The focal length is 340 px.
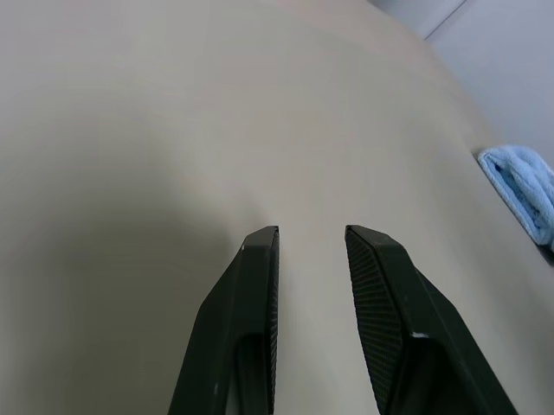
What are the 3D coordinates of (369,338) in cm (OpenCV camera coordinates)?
(2.1, 2.9, 7.6)

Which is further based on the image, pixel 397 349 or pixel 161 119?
pixel 161 119

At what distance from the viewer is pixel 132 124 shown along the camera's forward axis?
141mm

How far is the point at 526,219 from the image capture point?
15.31 inches

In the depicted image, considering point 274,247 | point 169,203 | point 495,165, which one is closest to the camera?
point 274,247

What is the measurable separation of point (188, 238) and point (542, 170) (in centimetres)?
48.5

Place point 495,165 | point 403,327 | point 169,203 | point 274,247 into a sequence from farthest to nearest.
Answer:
1. point 495,165
2. point 169,203
3. point 274,247
4. point 403,327

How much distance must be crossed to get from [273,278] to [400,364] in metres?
0.03

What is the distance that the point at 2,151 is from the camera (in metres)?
0.10

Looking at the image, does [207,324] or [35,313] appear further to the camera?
[35,313]

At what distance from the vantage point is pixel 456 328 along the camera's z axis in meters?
0.06

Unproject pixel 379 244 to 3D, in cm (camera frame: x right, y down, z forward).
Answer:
(2.3, 0.8, 7.7)

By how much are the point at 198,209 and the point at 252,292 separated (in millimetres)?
77

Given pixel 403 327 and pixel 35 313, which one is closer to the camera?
pixel 403 327

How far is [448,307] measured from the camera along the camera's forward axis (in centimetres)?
6.4

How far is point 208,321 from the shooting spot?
0.06 meters

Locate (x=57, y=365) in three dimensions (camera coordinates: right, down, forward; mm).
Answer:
(-55, 40, 85)

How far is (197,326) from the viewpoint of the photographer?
63 mm

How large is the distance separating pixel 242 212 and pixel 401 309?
9.6cm

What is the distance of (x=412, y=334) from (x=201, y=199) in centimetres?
10.2

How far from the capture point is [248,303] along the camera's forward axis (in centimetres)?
6.4

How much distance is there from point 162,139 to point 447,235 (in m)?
0.22

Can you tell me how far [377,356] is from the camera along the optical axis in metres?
0.07
